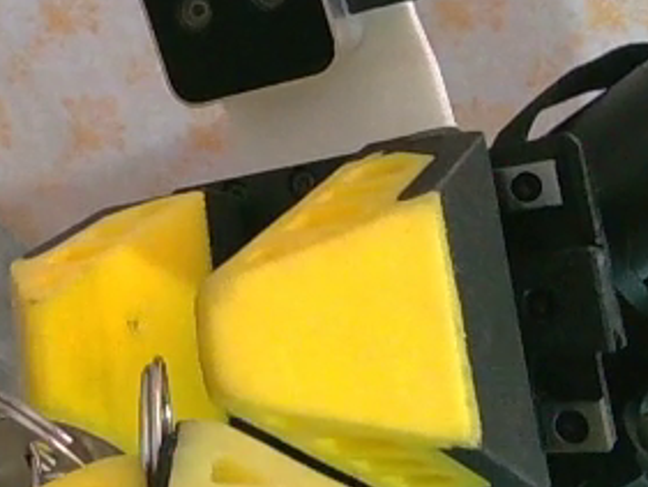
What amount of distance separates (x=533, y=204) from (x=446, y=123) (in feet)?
0.106

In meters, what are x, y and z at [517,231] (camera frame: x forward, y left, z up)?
(0.192, -0.038, 0.003)

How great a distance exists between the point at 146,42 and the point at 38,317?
0.552 m

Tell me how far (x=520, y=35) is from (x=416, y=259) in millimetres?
541

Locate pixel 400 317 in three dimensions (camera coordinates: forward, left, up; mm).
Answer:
(123, -9, -9)

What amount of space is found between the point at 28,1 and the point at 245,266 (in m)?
0.588

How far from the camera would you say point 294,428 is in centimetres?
12.2

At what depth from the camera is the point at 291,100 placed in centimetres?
21.4

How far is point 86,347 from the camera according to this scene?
5.20 inches

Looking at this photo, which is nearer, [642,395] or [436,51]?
[642,395]

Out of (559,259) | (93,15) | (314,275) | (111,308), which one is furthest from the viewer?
(93,15)

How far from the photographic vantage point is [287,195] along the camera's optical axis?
0.195 m

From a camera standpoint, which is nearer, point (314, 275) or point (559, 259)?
point (314, 275)

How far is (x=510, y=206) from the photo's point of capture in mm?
191

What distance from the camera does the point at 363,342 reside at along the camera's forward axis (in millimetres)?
121

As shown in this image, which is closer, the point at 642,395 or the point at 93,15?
the point at 642,395

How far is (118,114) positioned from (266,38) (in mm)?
496

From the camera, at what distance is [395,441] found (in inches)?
4.96

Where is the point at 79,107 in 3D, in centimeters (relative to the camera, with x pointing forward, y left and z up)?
(67.2, 18.6, 10.3)

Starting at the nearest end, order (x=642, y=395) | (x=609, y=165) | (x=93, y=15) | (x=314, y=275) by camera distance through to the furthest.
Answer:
(x=314, y=275) → (x=609, y=165) → (x=642, y=395) → (x=93, y=15)

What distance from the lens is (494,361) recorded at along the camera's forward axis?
0.454ft

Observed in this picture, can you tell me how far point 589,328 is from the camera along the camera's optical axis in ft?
0.594
